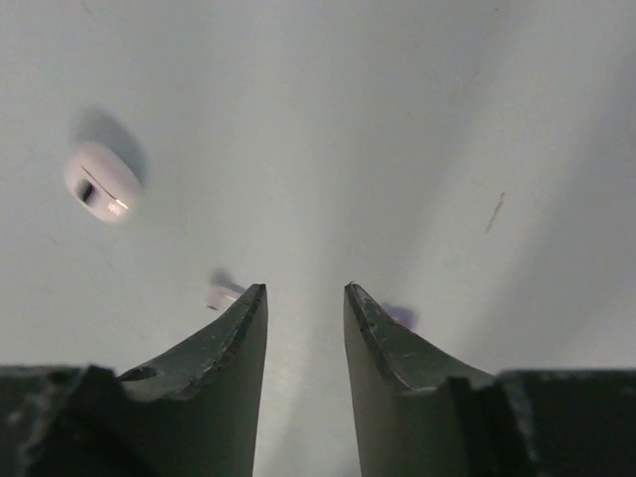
Comparing pixel (431, 423) and pixel (352, 234), the smaller distance from the camera belongs to pixel (431, 423).
The distance from the camera to pixel (298, 247) is 29cm.
In this image, the depth of pixel (400, 247) is roughly 27cm.
The camera is separated from pixel (237, 263) by 31cm.
The estimated depth of pixel (517, 346) from the camera is 27cm.
Relative to the camera, pixel (180, 197) sits at a depth of 30cm.
